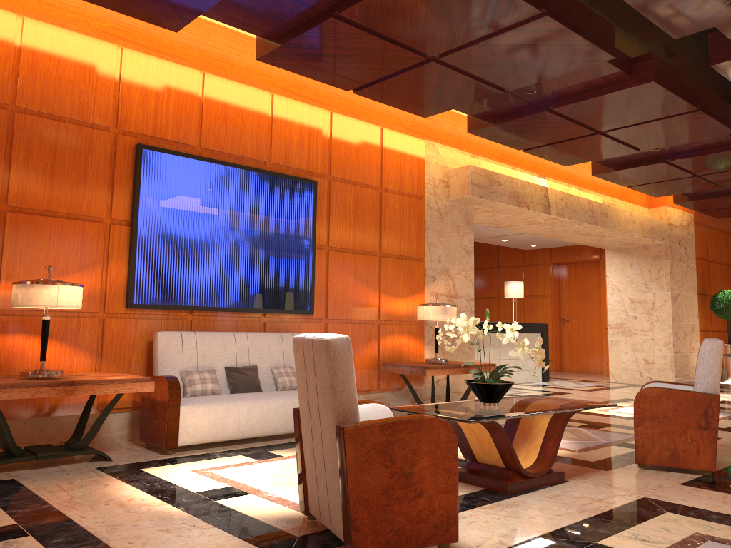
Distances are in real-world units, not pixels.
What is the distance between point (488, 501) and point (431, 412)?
0.59 meters

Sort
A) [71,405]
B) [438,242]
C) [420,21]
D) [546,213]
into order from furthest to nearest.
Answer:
[546,213], [438,242], [71,405], [420,21]

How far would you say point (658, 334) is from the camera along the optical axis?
40.6 feet

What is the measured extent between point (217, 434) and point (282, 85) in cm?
369

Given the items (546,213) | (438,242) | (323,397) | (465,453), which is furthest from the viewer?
(546,213)

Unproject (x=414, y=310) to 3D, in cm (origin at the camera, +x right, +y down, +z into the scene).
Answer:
(61, 77, 785)

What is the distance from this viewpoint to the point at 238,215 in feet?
20.4

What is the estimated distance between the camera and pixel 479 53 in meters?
5.28

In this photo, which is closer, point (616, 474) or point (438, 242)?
point (616, 474)

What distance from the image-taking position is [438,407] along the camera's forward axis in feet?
13.5

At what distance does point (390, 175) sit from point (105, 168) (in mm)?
3466

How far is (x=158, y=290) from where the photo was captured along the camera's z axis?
5601 mm

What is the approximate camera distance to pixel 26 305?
4268 mm

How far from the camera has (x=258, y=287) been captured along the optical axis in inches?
248

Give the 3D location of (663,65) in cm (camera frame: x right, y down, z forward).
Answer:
(282, -174, 598)

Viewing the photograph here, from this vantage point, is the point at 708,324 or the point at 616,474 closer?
the point at 616,474

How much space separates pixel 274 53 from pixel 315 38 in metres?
0.48

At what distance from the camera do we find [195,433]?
5.00 m

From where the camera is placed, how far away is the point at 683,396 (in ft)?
14.9

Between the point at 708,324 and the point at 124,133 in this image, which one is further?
the point at 708,324

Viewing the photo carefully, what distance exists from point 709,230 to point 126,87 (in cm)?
1373

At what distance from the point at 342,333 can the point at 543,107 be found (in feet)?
10.7

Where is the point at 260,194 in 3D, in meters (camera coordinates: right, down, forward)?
(-1.06, -0.55, 6.41)
